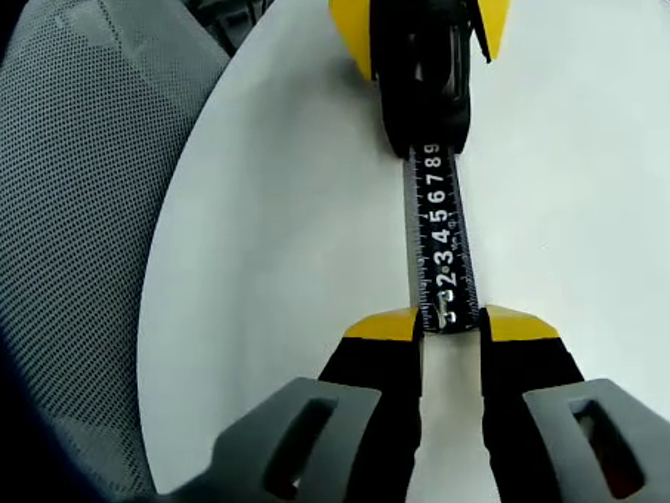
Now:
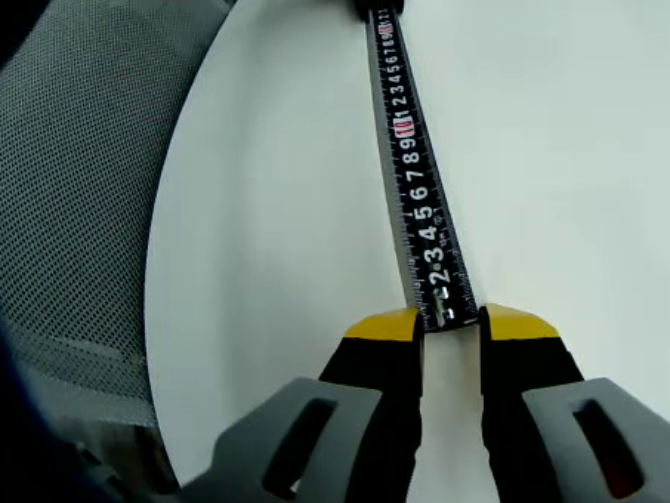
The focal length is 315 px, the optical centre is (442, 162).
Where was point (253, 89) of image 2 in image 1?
[235, 250]
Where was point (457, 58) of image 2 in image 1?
[535, 270]
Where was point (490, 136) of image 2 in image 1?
hidden
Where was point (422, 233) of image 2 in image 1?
moved
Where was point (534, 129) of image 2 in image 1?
hidden
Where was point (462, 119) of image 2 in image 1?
hidden
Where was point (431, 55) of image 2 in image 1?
[497, 259]
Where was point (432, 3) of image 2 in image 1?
[503, 131]
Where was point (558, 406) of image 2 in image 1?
on the gripper
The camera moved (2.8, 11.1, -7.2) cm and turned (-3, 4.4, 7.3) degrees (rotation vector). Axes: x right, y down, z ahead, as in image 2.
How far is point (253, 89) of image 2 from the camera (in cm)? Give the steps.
Match in image 1: (235, 250)
Lens distortion: too large to triangulate
Depth ≈ 20.5 cm
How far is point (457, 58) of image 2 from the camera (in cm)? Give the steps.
Match in image 1: (535, 270)
Lens distortion: too large to triangulate
Depth ≈ 21.4 cm
